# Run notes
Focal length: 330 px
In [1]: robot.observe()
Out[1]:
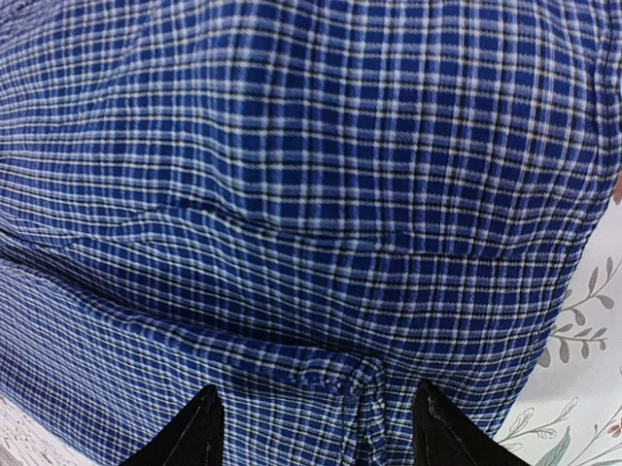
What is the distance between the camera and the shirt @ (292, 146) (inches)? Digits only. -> 2.9
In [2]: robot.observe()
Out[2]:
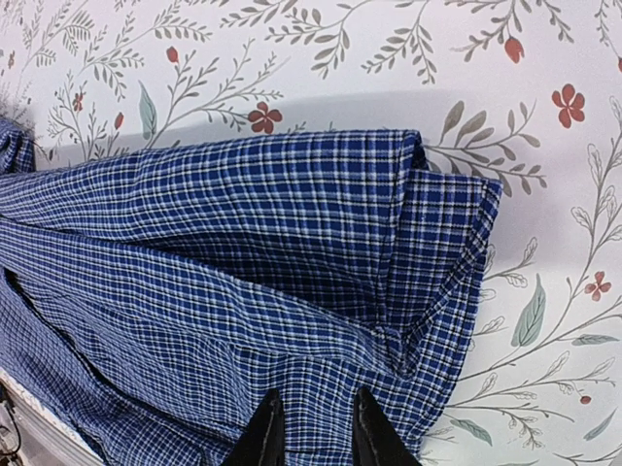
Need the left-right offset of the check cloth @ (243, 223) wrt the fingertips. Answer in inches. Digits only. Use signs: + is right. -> -1.1
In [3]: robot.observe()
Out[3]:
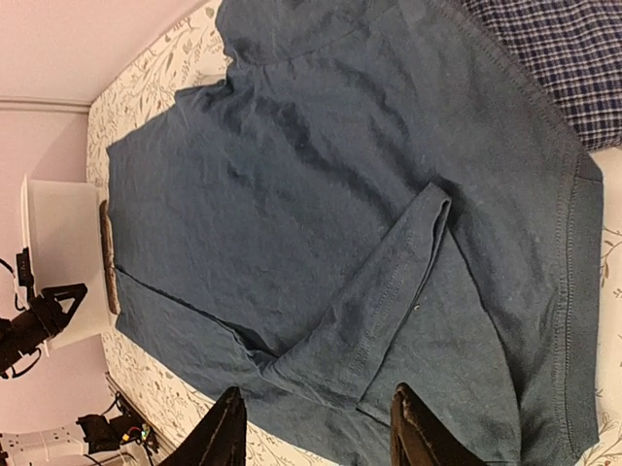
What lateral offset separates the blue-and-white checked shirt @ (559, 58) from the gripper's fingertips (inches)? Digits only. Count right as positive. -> 4.9
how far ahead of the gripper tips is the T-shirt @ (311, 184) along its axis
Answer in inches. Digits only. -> 6.9
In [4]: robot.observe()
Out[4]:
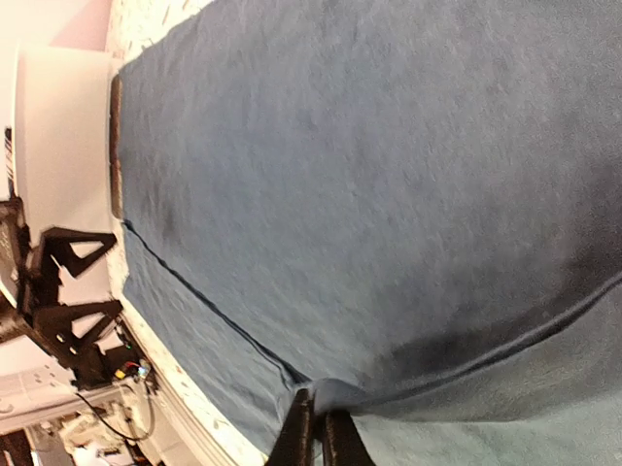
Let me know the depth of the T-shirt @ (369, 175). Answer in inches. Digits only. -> 5.7
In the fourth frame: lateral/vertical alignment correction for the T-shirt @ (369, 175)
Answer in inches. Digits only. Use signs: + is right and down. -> [1.0, -1.9]
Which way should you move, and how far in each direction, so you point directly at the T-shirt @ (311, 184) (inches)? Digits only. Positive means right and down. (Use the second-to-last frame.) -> [-0.1, -0.5]
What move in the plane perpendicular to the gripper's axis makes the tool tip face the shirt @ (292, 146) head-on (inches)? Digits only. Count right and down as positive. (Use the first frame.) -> [-0.2, -2.9]
